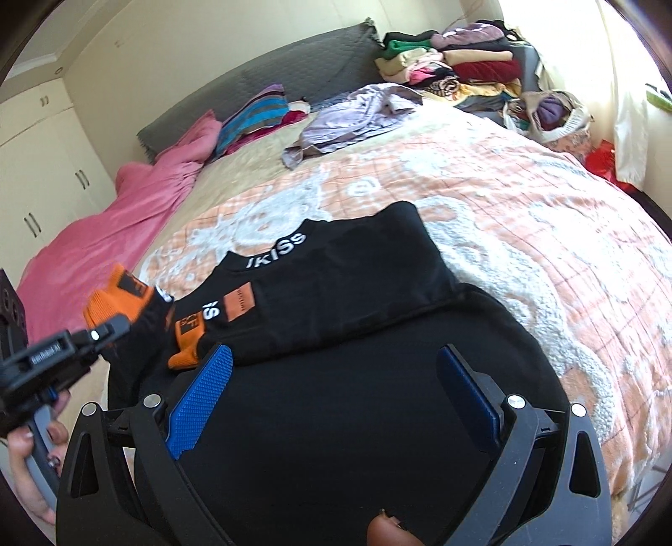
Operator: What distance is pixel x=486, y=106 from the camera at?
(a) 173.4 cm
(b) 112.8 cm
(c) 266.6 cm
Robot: (b)
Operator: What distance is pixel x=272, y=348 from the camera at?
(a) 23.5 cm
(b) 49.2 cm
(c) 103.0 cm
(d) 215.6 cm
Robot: (a)
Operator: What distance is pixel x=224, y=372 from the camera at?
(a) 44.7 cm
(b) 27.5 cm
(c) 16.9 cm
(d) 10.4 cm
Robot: (d)
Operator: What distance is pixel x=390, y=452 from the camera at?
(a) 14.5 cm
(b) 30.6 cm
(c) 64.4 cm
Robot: (a)
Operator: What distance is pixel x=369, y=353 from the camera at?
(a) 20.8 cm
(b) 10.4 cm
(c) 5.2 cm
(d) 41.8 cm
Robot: (a)
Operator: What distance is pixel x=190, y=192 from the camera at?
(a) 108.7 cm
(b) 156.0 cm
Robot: (a)
